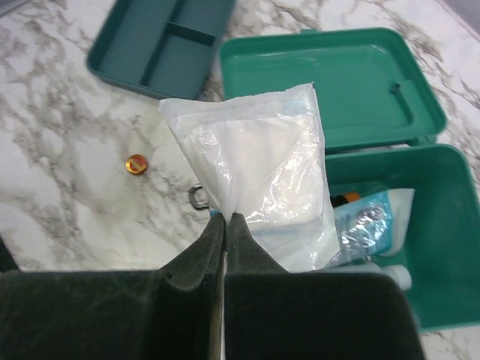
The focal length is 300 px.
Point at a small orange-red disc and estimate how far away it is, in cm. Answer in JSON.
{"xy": [137, 164], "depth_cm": 37.4}
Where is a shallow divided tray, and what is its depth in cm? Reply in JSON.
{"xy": [154, 48], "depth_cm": 42.0}
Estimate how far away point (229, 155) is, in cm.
14.1
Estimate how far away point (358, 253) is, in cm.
31.3
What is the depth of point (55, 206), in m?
0.365
